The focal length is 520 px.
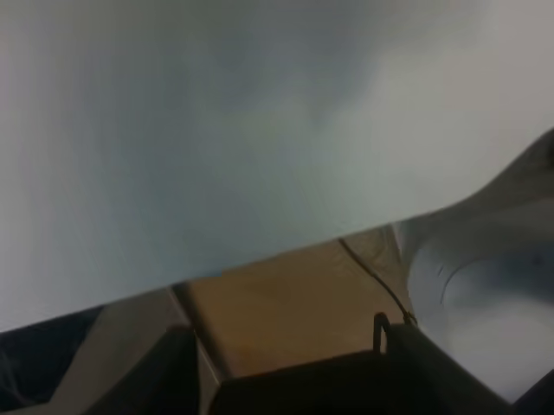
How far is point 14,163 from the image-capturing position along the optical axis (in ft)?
0.856

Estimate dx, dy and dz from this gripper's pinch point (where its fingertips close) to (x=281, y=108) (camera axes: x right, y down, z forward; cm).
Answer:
(-0.3, -7.6, 11.2)

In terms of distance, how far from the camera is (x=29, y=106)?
246mm

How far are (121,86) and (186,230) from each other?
0.077 m

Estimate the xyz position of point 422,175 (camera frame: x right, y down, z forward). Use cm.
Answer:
(6.6, -1.7, 24.5)

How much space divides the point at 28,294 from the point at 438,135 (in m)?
0.237

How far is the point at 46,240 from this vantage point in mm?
281

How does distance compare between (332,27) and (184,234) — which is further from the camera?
(184,234)

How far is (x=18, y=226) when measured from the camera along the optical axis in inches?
10.97

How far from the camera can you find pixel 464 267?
53.2cm

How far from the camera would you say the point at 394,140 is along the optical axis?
238mm

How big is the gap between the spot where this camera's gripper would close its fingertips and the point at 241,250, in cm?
15.2

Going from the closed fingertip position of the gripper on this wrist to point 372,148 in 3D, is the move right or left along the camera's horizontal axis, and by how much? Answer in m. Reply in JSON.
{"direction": "right", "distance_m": 0.038}

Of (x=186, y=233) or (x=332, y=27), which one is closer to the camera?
(x=332, y=27)

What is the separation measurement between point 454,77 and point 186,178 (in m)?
0.130

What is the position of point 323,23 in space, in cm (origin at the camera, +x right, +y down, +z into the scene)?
(1.7, -7.7, 21.8)

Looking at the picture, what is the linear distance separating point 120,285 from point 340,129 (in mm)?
150

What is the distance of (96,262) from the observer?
0.285m

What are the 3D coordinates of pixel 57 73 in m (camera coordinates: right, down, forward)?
(-0.100, -0.061, 0.237)

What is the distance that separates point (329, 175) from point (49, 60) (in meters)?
0.136

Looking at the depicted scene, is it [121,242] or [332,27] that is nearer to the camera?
[332,27]

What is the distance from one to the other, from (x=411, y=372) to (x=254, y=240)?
0.571 feet

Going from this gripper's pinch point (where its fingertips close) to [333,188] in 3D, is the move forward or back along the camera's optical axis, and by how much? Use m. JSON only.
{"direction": "forward", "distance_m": 0.128}

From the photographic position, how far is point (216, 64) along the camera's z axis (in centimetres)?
22.9

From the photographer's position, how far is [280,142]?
243 millimetres
